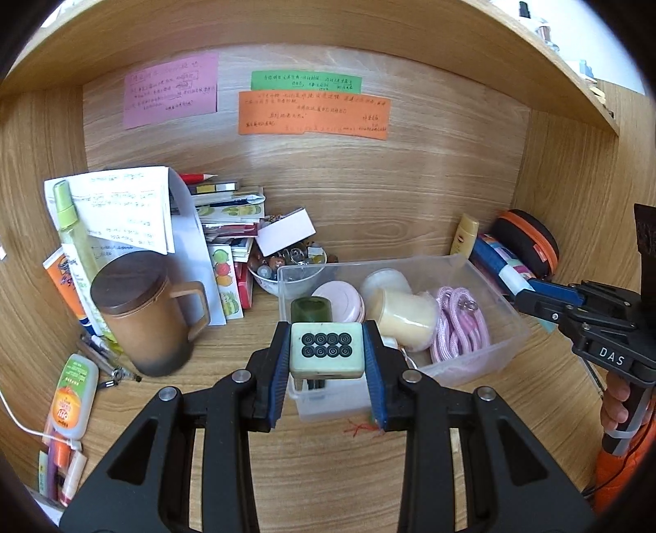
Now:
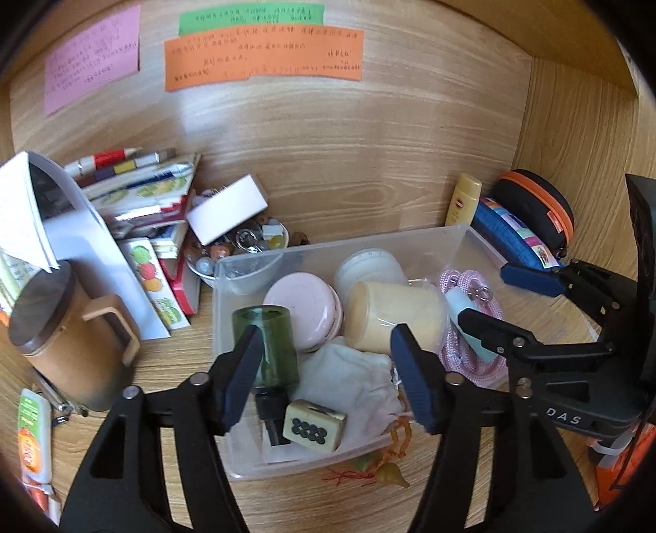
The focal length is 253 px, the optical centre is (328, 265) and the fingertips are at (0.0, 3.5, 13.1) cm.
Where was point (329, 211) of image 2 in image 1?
[356, 240]
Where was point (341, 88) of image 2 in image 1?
[371, 146]
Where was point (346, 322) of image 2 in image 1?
[367, 317]
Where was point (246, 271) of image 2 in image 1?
[296, 278]
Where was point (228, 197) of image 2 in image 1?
[287, 223]
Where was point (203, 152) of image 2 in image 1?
[265, 186]
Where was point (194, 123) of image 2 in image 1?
[260, 162]
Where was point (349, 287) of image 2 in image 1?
[370, 293]
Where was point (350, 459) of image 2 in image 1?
[365, 413]
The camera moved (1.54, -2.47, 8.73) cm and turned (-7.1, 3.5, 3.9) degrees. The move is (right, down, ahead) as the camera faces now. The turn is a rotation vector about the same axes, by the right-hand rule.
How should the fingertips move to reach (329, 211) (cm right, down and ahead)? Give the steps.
Match in image 1: (356, 240)
Lens distortion: small
Corrected for the turn = (356, 240) rotated by (7.1, -3.5, -3.9) degrees = (338, 207)
Shift in x = 338 - 329 = 9 px, too small to triangulate
Depth ≈ 32.2 cm
Right of the camera = (x - centre x) × depth / focal length = (329 - 328) × 32.2 / 253 = 0.1 cm
Down from the camera = (y - centre y) × depth / focal length = (211 - 265) × 32.2 / 253 = -6.9 cm
Offset = (right, down, depth) - fingertips = (0.1, -6.9, 32.2) - (0.0, 3.5, 13.1) = (0.1, -10.4, 19.1) cm
Between the fingers? no
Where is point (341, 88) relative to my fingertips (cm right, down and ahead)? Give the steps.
Match in image 1: (371, 146)
Lens distortion: too large to triangulate
Depth ≈ 22.7 cm
Right of the camera ≈ 1.4 cm
Down from the camera ≈ -19.4 cm
Offset = (right, down, depth) - fingertips = (1.4, -19.4, 22.7) - (0.0, 3.5, 13.1) = (1.4, -22.9, 9.6) cm
Between the fingers? no
